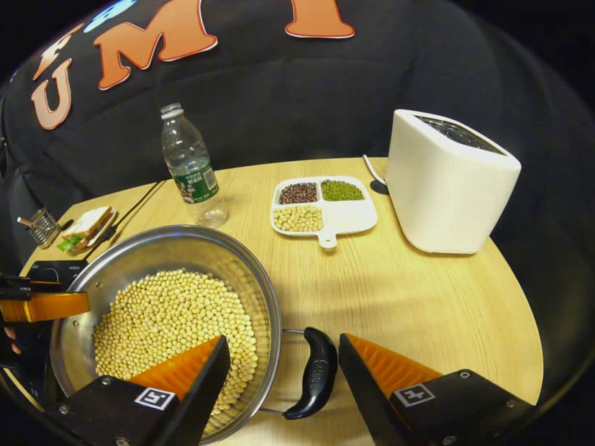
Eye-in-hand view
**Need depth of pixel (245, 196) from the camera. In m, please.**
0.441 meters.

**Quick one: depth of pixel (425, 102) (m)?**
0.457 meters.

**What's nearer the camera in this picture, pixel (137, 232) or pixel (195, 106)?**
Pixel (137, 232).

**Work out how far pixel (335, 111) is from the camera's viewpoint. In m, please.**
0.505 meters.

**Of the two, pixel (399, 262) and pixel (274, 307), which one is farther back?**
Pixel (399, 262).

